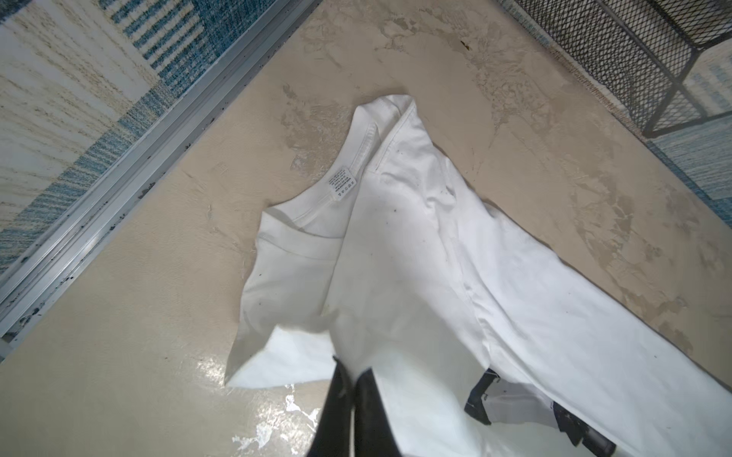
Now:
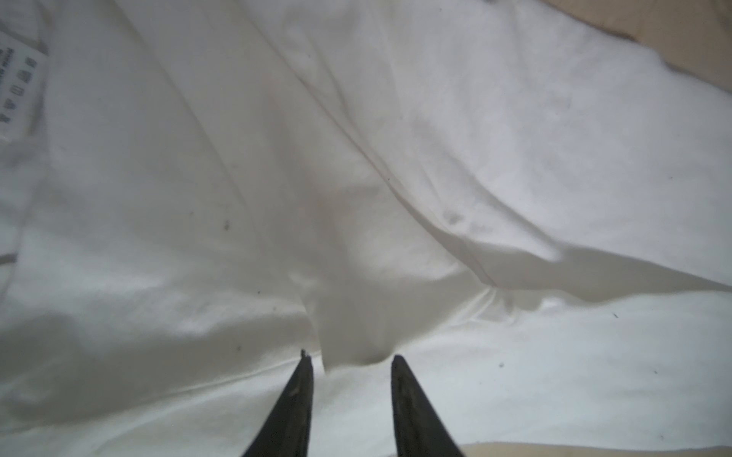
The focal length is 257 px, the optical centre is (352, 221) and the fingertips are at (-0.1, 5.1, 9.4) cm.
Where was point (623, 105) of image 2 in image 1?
[543, 269]
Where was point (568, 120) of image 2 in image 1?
[519, 266]
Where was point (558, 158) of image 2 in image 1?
[514, 281]
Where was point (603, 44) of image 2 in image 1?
[534, 243]
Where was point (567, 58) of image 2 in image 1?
[520, 243]
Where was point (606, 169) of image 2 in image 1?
[536, 294]
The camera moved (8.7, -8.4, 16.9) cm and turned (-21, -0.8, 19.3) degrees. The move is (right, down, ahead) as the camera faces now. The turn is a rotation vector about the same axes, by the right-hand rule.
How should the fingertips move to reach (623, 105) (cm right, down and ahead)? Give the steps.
Same point in image 1: (543, 269)
Lens distortion: small
Without the rotation = (543, 269) rotated by (21, 0.8, -19.3) degrees = (547, 105)
Shift in x = 547 - 623 = -76 px
Pixels from centre = 547 - 352 = 195 px
Depth = (focal length * move right - pixels from centre * move ahead) / shift = (257 * 8.7 - 195 * 16.9) / (-76) = (2235.9 - 3295.5) / (-76) = -1059.6 / (-76) = 13.9 cm
Right of the camera ~ 14.7 cm
Down from the camera ~ -5.9 cm
Offset = (right, down, depth) - fingertips = (14.7, -5.9, 13.9) - (-0.1, 5.1, 9.4) = (14.8, -11.0, 4.5) cm
Would closing now pinch that exact spot? no
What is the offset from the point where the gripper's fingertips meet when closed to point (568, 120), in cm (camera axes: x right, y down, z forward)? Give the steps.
Same point in image 1: (519, 266)
Lens distortion: small
Without the rotation = (519, 266) rotated by (21, 0.8, -19.3) degrees = (521, 110)
Shift in x = 521 - 568 = -47 px
Pixels from centre = 521 - 352 = 169 px
Depth = (focal length * move right - pixels from centre * move ahead) / shift = (257 * 8.7 - 169 * 16.9) / (-47) = (2235.9 - 2856.1) / (-47) = -620.2 / (-47) = 13.2 cm
Right of the camera ~ 11.2 cm
Down from the camera ~ -4.8 cm
Offset = (right, down, depth) - fingertips = (11.2, -4.8, 13.2) - (-0.1, 5.1, 9.4) = (11.3, -9.9, 3.8) cm
Would closing now pinch that exact spot? no
